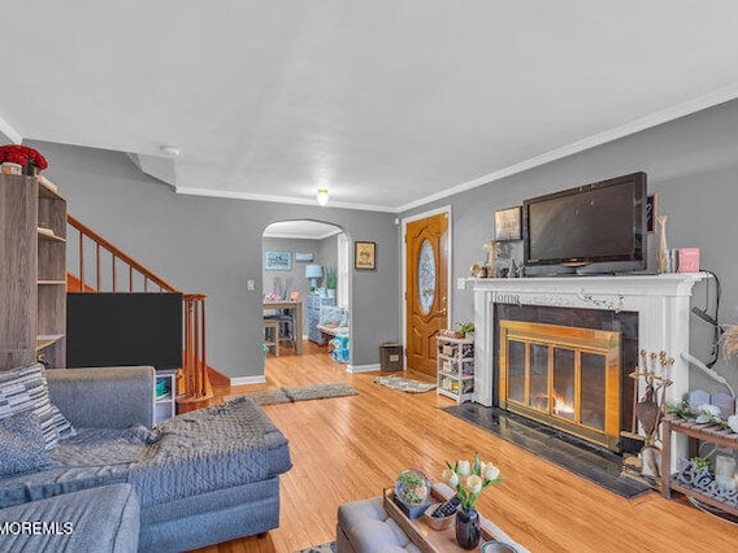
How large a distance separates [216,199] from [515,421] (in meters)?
4.06

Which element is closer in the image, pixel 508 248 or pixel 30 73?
pixel 30 73

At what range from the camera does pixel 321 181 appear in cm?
425

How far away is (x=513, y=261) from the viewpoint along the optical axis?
12.6 feet

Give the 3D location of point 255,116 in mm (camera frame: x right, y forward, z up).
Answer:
(-757, 2609, 1065)

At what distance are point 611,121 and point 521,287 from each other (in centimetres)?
146

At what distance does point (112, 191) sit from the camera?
14.4 ft

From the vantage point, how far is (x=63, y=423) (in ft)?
6.46

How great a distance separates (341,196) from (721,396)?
3.98 m

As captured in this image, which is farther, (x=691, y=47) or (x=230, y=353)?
(x=230, y=353)

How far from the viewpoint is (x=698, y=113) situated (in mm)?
2543

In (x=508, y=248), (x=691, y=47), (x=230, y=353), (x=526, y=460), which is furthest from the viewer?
(x=230, y=353)

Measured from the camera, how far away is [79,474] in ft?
5.13

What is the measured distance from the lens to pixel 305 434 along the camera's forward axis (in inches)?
129

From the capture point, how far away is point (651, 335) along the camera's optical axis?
2.64 m

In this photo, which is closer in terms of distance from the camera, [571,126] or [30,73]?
[30,73]

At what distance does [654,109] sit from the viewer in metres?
2.60

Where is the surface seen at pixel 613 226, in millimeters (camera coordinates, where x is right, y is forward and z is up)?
(1695, 2819, 346)

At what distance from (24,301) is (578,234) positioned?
3.69 meters

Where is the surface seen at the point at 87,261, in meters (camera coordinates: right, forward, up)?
(-3.13, 4.30, 0.17)

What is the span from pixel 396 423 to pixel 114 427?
2192mm

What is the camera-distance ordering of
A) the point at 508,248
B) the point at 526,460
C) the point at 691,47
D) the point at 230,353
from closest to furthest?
the point at 691,47
the point at 526,460
the point at 508,248
the point at 230,353

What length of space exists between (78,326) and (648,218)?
4166 millimetres
